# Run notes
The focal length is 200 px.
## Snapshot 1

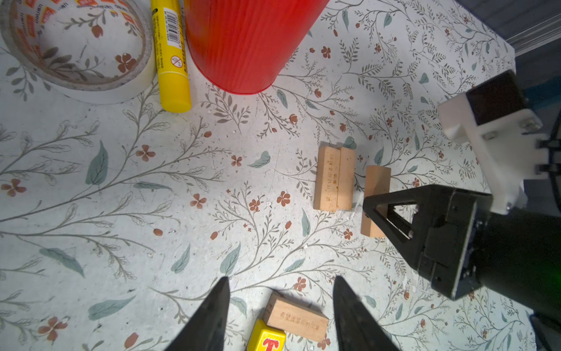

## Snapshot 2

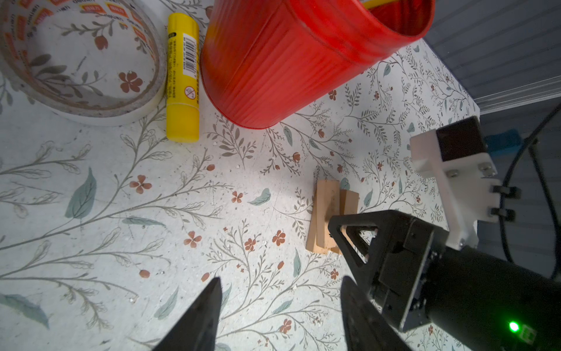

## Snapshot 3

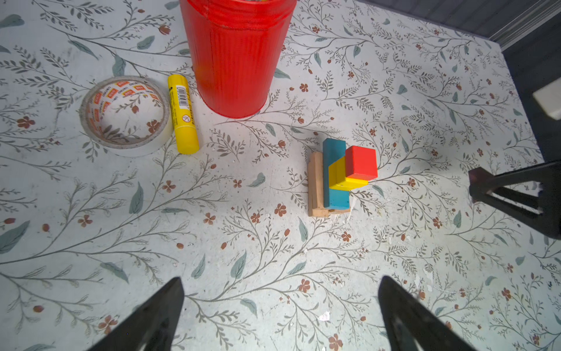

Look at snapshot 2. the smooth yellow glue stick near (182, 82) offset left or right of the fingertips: left 3.1 in
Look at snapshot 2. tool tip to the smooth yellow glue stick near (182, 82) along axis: 4.5 in
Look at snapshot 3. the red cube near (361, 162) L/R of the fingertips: right
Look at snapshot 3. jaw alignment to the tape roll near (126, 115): left 7.7 in and up 1.5 in
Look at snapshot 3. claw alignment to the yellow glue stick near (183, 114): left 4.7 in and up 1.6 in
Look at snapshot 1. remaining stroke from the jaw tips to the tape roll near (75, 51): 5.3 in
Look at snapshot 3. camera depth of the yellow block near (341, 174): 9.0 in
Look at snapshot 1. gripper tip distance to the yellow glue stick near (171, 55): 7.7 in
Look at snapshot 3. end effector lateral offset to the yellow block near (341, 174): right 2.9 in
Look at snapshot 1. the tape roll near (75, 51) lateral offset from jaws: left 6.8 in
